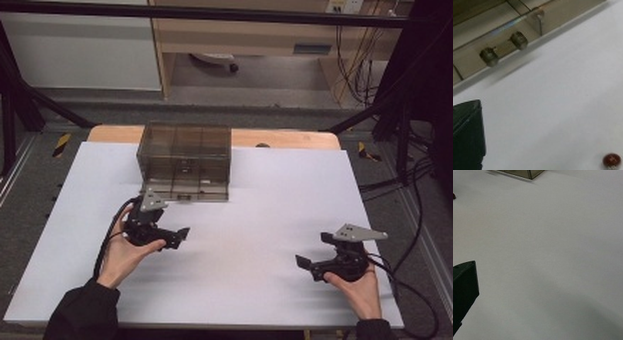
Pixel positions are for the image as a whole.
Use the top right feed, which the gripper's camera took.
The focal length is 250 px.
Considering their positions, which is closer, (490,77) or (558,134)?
(558,134)

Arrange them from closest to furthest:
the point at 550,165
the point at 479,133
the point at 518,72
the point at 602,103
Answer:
the point at 479,133
the point at 550,165
the point at 602,103
the point at 518,72

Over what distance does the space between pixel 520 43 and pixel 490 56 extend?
0.92 inches

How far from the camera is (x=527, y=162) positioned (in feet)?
0.522

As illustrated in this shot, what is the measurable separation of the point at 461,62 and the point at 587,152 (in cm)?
10.4

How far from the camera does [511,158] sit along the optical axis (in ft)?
0.529

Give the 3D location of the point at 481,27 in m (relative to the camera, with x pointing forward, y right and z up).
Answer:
(0.224, -0.048, 0.049)

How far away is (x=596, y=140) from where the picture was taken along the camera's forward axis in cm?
16.3

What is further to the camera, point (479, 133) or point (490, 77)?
point (490, 77)

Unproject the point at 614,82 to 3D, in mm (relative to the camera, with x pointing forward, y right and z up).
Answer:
(186, 58, 2)

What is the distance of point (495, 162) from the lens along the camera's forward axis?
6.34 inches

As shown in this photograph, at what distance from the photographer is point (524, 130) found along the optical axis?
17.1cm

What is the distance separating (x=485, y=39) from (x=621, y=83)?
10.3cm

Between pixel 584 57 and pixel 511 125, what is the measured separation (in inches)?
3.13

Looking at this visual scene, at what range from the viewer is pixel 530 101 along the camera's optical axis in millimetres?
183

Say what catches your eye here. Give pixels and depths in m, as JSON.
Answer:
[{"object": "two-knob handle", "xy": [519, 39], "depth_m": 0.186}, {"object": "tiny red-headed pin", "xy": [611, 161], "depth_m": 0.146}]

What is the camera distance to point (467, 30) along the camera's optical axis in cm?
22.3

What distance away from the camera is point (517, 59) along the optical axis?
0.672 ft
